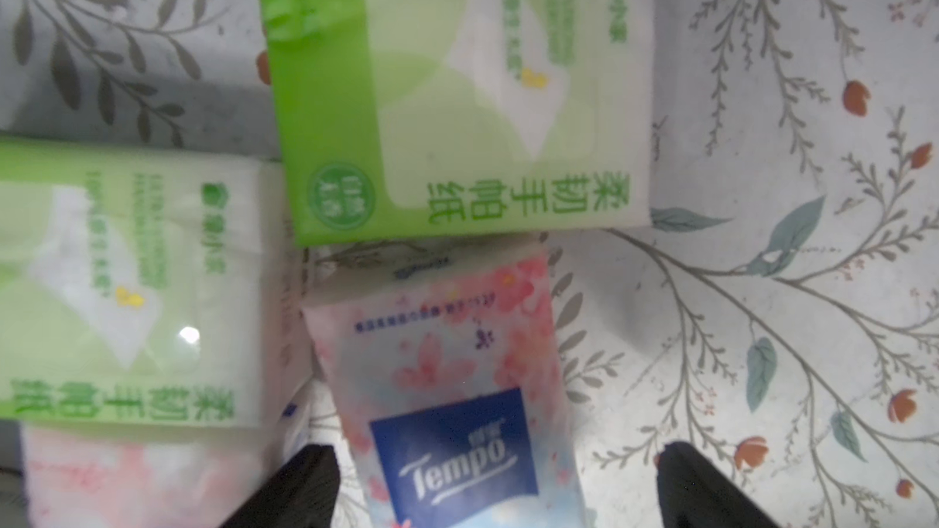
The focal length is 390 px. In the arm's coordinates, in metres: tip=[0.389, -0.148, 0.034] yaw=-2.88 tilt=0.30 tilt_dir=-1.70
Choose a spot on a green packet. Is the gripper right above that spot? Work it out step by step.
Green packet: at (462, 48)
Going straight down, the gripper lands at: (491, 463)
Gap right in the picture ≈ -0.006 m
Gap up in the picture ≈ 0.085 m
Picture right, in the arm's axes = (cos(yaw), sin(yaw)) = (cos(-2.88), sin(-2.88)) = (-0.966, -0.259)
Picture up, in the arm's axes = (-sin(yaw), cos(yaw)) = (0.259, -0.966)
Move = gap right × picture right + gap up × picture up = -0.006 × (-0.966, -0.259) + 0.085 × (0.259, -0.966) = (0.028, -0.081) m
Goal = tip + move = (0.389, -0.148) + (0.028, -0.081) = (0.417, -0.229) m
Distance to move = √(0.028² + (-0.081)²) = 0.086 m
Lined up (within 0.02 m)? 0.086 ≥ 0.02, so no
